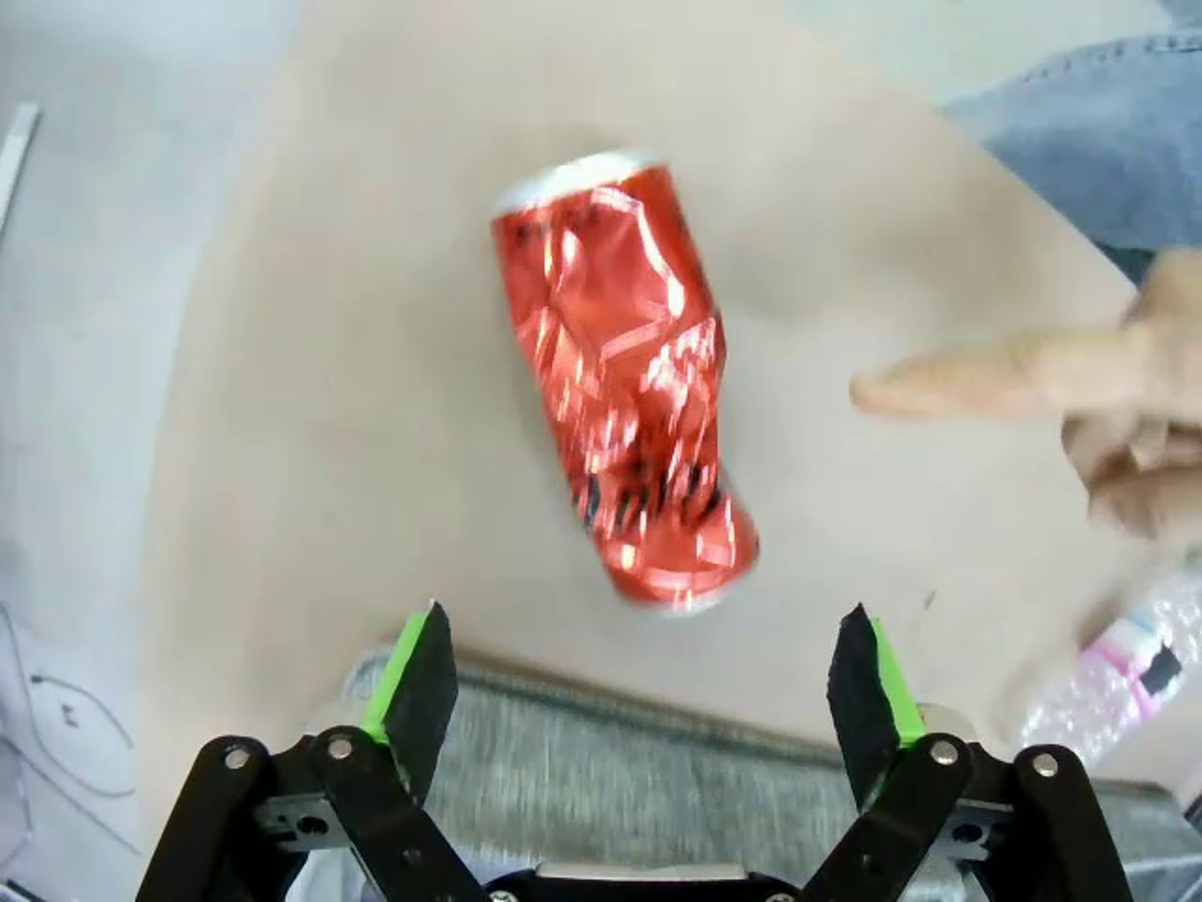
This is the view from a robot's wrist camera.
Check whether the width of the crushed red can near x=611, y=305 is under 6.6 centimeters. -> yes
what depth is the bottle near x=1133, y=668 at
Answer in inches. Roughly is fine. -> Maybe 10 inches.
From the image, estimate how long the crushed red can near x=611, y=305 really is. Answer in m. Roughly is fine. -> Maybe 0.13 meters.
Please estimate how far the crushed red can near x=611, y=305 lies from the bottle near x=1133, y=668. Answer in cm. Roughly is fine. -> Straight line: 31 centimeters.
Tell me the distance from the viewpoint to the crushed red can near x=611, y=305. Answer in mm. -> Its depth is about 176 millimeters.
